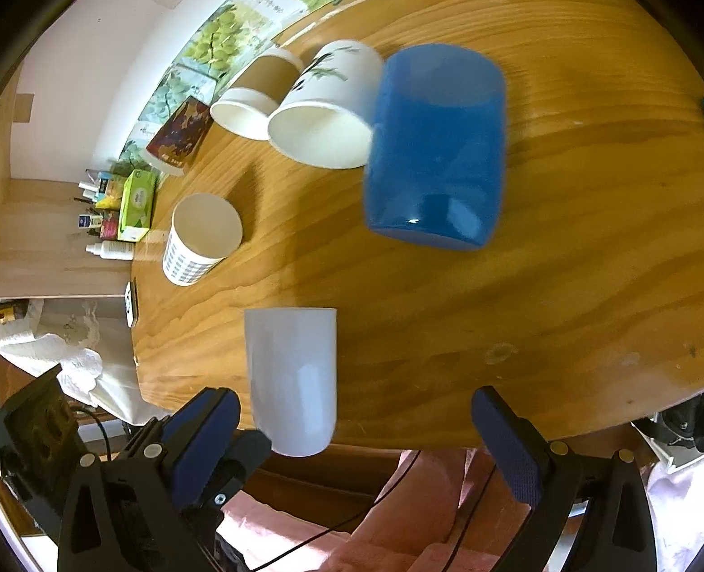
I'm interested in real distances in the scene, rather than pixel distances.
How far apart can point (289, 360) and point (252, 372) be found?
0.03 metres

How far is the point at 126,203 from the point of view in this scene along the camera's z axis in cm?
38.9

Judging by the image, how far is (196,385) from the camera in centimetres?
30.0

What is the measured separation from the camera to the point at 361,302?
7.00 inches

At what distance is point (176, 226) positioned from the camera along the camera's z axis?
0.644 ft

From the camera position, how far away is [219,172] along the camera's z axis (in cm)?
29.0

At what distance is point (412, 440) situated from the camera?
6.00 inches

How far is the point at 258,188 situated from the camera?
0.796 feet

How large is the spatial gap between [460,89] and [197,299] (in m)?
0.33

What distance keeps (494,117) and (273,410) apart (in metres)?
0.18

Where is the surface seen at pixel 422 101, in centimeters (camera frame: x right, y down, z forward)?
(3.1, -8.5, 10.4)

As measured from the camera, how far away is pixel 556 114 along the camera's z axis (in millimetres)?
112

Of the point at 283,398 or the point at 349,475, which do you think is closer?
the point at 283,398

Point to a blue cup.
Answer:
[436,145]

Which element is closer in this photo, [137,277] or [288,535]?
[137,277]

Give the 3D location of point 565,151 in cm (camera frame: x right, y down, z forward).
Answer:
(12.1, -8.1, 11.1)

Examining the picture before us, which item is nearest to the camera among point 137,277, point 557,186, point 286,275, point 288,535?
point 557,186

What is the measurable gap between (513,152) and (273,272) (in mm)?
195
